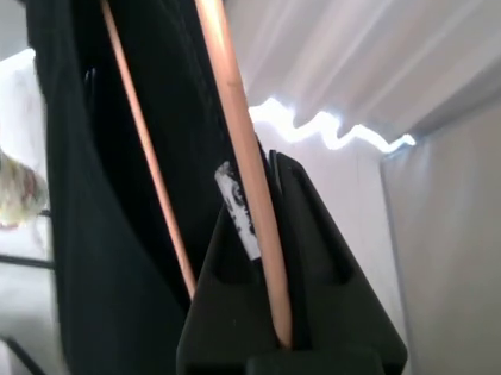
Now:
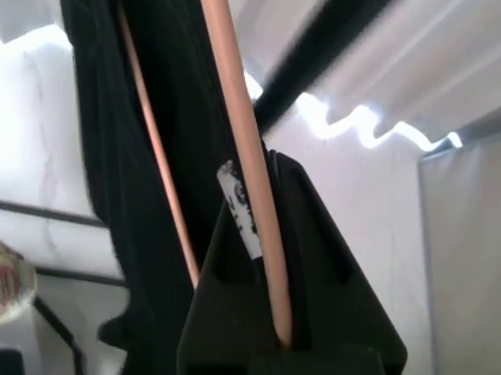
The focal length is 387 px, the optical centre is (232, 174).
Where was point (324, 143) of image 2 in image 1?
[293, 146]
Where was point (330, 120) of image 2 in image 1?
[296, 124]
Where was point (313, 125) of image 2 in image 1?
[281, 130]
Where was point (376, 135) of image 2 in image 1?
[339, 137]
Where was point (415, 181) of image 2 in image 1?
[378, 179]
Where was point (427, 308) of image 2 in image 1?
[400, 295]
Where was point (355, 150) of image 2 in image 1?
[321, 152]
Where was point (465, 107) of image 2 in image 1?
[413, 107]
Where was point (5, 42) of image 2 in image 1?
[0, 60]
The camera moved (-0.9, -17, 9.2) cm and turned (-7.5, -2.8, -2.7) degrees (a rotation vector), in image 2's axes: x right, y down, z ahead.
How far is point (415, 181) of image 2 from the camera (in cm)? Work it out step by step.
Match in image 1: (378, 179)
Lens distortion: small
With the camera's turn undone = (378, 179) rotated by (7.5, 2.8, 2.7) degrees = (402, 135)
Shift in y = 135 − 181 = -46 px
Pixels from centre = 135 − 174 = -39 px
Depth = (focal length × move down − pixels from centre × move ahead) / shift = (387 × (-17) − (-39) × 9.2) / (-46) = (-6579 − (-358.8)) / (-46) = -6220.2 / (-46) = 135.2 cm
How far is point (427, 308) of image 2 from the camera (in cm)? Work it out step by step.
Match in image 1: (400, 295)
Lens distortion: small
With the camera's turn undone = (400, 295) rotated by (7.5, 2.8, 2.7) degrees = (412, 251)
Shift in y = 251 − 308 = -57 px
Pixels from centre = 251 − 174 = 77 px
Depth = (focal length × move down − pixels from centre × move ahead) / shift = (387 × (-17) − 77 × 9.2) / (-57) = (-6579 − 708.4) / (-57) = -7287.4 / (-57) = 127.8 cm
